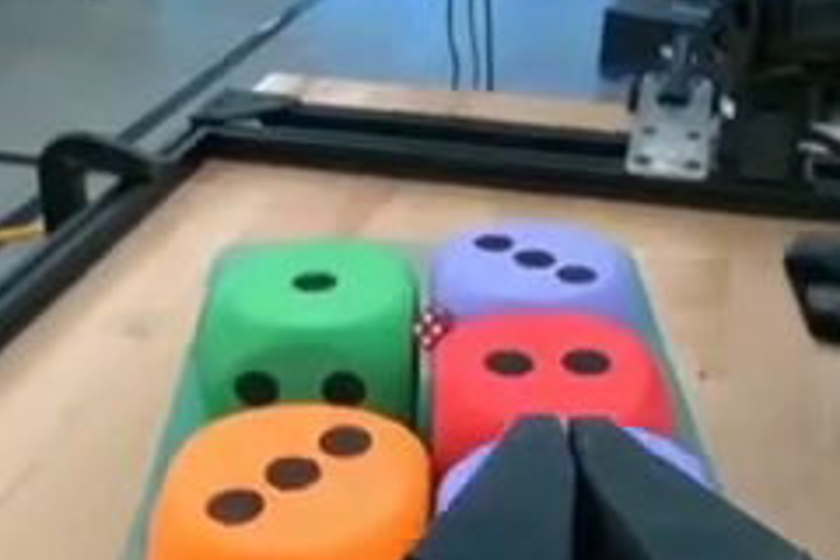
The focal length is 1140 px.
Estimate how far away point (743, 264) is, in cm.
64.8
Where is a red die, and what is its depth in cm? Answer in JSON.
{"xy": [523, 362], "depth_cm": 39.8}
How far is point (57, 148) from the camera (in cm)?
70.8
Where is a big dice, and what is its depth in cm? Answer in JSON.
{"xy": [295, 488], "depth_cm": 33.5}
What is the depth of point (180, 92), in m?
3.347
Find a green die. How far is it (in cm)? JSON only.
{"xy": [313, 299], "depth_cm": 43.7}
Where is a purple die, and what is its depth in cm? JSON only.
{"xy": [523, 264], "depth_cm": 47.0}
